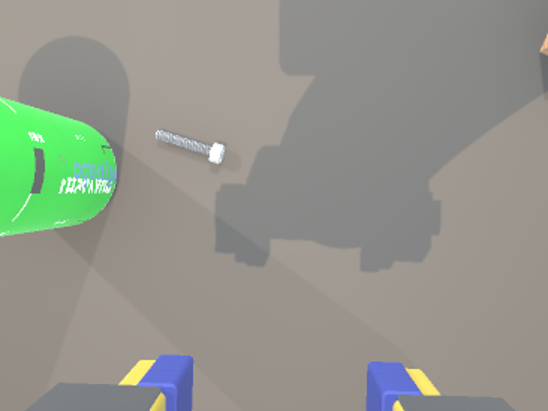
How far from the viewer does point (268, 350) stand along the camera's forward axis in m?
0.235

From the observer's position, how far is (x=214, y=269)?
0.771 feet

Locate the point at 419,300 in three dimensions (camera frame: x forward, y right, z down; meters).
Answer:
(0.229, 0.072, 0.047)

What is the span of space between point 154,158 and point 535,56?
0.193m

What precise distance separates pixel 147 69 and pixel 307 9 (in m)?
0.085

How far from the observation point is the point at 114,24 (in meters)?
0.234

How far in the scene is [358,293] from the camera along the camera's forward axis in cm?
23.1

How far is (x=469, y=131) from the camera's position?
22.5cm

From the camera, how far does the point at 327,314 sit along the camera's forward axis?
232mm

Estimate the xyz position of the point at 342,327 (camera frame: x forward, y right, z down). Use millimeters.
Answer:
(232, 34, 60)

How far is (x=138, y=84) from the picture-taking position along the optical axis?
0.234 meters

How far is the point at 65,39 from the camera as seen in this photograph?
0.775 feet

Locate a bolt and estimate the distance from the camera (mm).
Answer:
(193, 146), 227 mm
